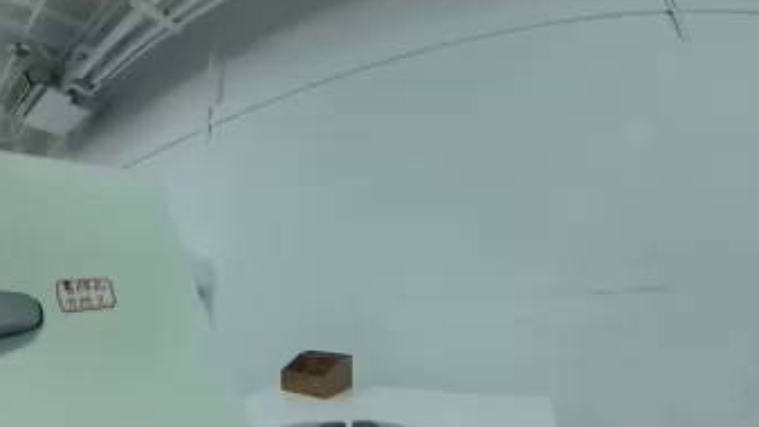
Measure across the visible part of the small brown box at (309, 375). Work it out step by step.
Real span ≈ 24.1 cm
Endpoints: (281, 375), (351, 375)
Apparent span = 351 - 281 = 70 px
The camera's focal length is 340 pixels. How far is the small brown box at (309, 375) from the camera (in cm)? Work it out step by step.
Distance from the camera = focal length * real span / apparent span = 340 * 24.1 / 70 = 117.1 cm
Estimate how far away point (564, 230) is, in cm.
108.4
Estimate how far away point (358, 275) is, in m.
1.46
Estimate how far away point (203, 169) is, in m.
2.06
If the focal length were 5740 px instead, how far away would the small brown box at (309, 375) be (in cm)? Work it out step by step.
Distance from the camera = focal length * real span / apparent span = 5740 * 24.1 / 70 = 1976.2 cm
